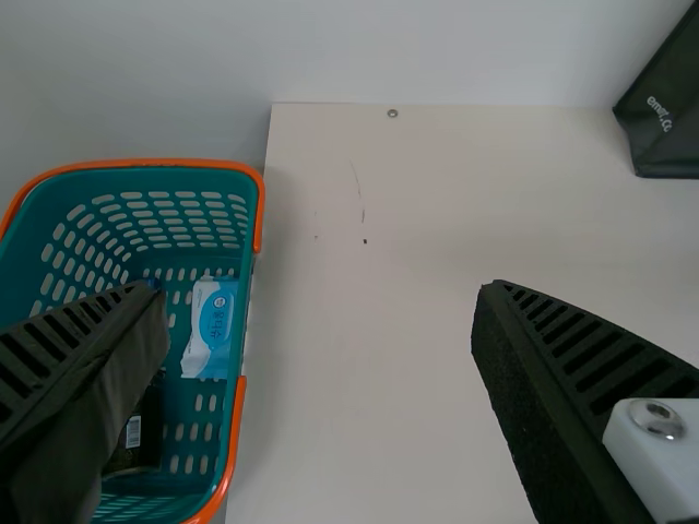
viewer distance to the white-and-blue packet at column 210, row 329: 0.546 m
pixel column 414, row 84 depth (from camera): 0.580 m
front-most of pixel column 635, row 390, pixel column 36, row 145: Pixel column 635, row 390
